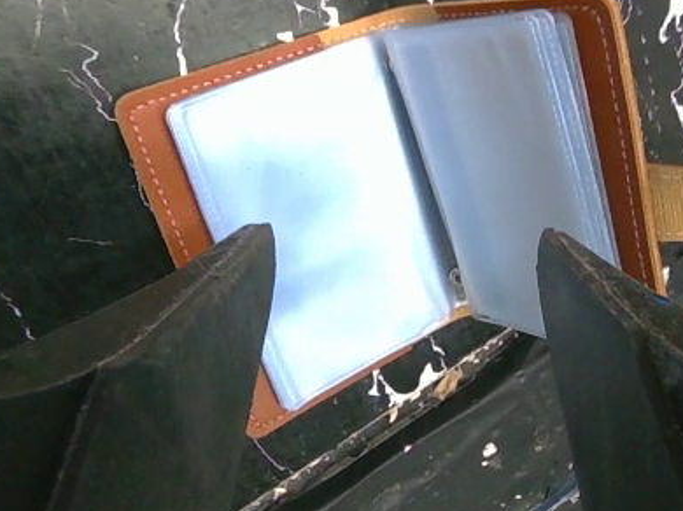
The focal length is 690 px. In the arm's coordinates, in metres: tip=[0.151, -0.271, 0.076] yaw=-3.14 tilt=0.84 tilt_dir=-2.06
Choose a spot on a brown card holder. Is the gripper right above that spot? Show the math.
Brown card holder: pixel (661, 203)
Where the gripper would land: (332, 206)
Error right in the picture ~ 0.058 m
Error up in the picture ~ 0.007 m
Picture right, in the arm's axes = (cos(yaw), sin(yaw)) = (cos(-3.14), sin(-3.14)) = (-1.000, -0.002)
Picture up, in the arm's axes = (-sin(yaw), cos(yaw)) = (0.002, -1.000)
Move = error right * picture right + error up * picture up = 0.058 * (-1.000, -0.002) + 0.007 * (0.002, -1.000) = (-0.058, -0.007) m
Target = tip + move = (0.151, -0.271) + (-0.058, -0.007) = (0.093, -0.278) m
Distance to move = sqrt((-0.058)**2 + (-0.007)**2) = 0.058 m
Lined up (within 0.02 m)? 0.058 >= 0.02, so no
